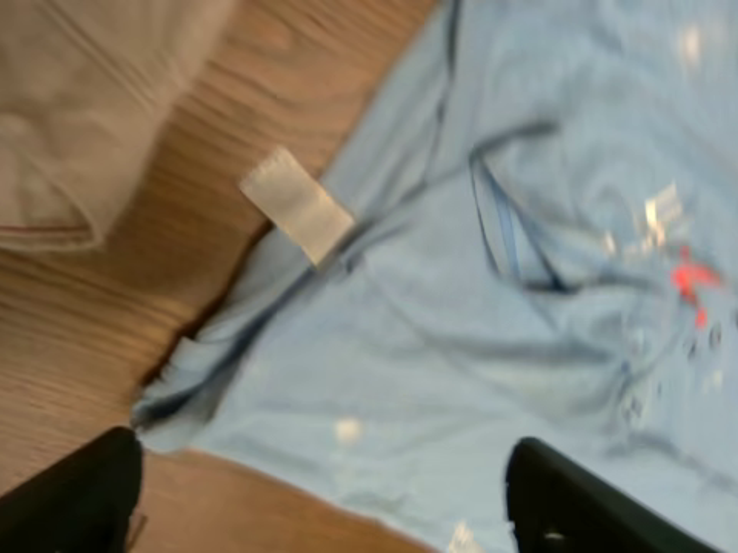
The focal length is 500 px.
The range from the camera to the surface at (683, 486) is 38.5 centimeters.
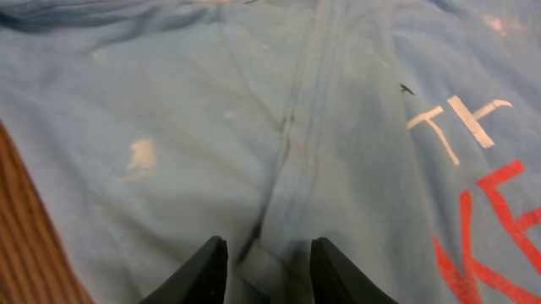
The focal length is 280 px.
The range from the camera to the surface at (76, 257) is 10.5 centimeters.
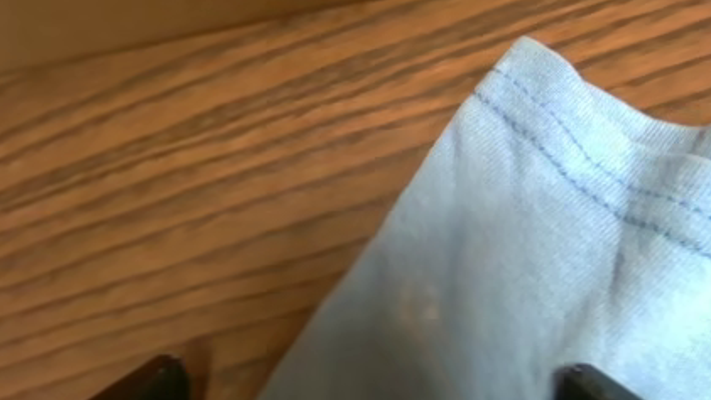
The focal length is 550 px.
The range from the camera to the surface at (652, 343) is 10.0 centimeters.
